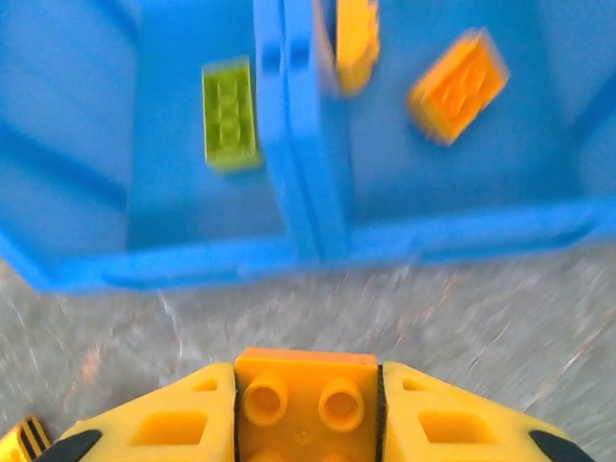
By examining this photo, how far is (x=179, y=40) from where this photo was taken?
1.009 feet

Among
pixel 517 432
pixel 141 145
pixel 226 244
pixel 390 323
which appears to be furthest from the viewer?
pixel 141 145

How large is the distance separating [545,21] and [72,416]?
373 millimetres

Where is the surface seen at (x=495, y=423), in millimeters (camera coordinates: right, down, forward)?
(30, 31, 64)

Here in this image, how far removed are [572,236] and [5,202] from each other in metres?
0.257

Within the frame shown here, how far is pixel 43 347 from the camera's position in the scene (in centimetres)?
26.6

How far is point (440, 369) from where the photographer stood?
214 mm

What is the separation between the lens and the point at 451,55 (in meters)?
0.223

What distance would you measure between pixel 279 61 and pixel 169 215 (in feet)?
0.502

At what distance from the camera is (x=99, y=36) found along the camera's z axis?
0.891 ft

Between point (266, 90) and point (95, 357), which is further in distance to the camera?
point (95, 357)

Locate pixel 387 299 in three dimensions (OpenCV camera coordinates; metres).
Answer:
(0.045, 0.038, 0.229)

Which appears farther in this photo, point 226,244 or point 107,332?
point 107,332

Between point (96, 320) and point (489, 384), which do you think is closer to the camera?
point (489, 384)

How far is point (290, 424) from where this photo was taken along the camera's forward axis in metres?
0.083

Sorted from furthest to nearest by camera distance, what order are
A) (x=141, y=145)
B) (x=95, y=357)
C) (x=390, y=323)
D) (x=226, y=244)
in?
(x=141, y=145) → (x=95, y=357) → (x=390, y=323) → (x=226, y=244)

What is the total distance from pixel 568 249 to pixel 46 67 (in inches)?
11.93

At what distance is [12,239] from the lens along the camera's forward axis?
193mm

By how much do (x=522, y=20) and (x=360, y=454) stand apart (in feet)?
0.906

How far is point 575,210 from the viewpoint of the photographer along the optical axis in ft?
0.549

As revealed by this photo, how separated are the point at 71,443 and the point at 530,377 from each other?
211mm

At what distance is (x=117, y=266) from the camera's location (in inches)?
8.09

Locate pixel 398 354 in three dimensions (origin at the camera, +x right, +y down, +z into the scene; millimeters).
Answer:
(49, 67, 220)
